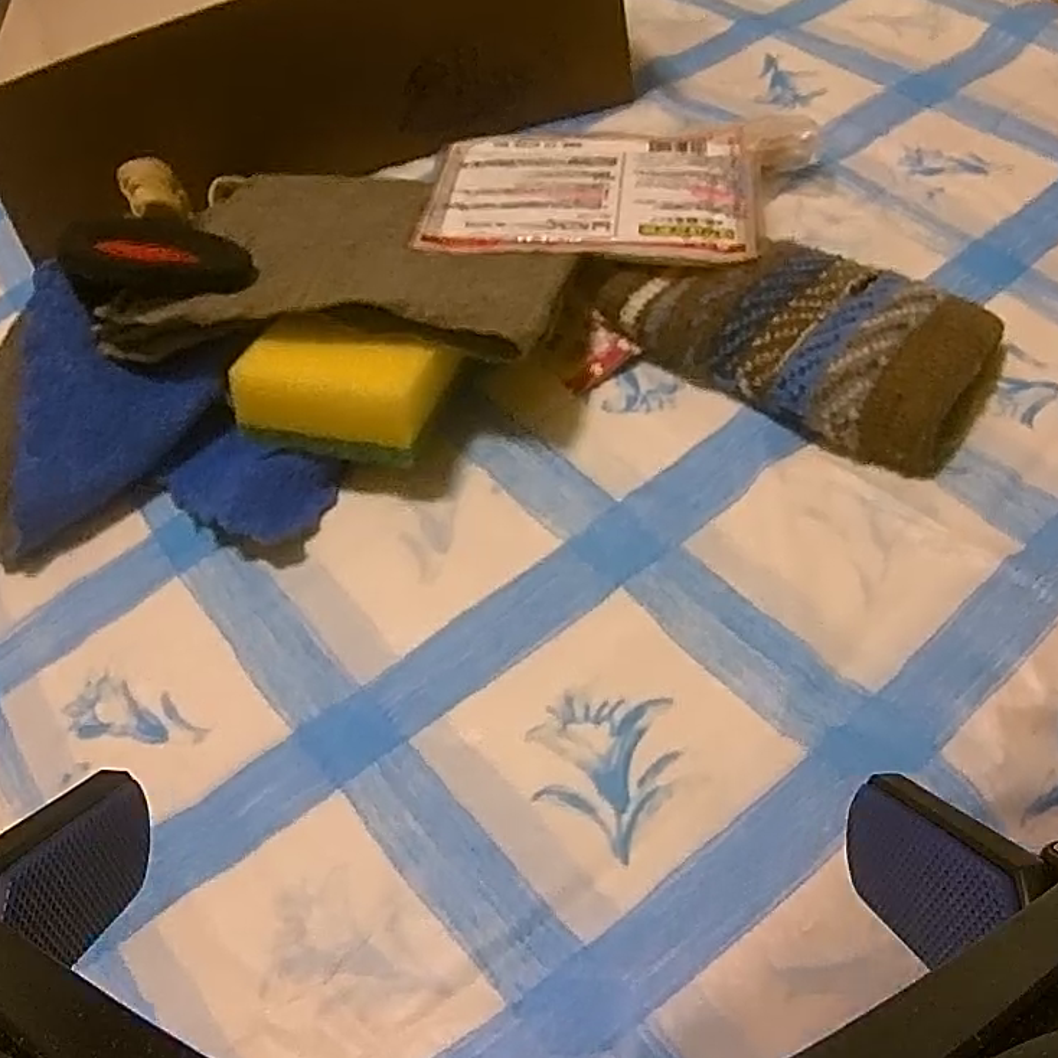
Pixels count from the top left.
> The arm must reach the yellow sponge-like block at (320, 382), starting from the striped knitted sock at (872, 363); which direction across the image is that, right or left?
left
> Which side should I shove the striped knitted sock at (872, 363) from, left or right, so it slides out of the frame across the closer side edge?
left
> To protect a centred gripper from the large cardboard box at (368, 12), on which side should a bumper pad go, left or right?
left
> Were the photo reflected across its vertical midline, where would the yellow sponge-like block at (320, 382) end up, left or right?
right
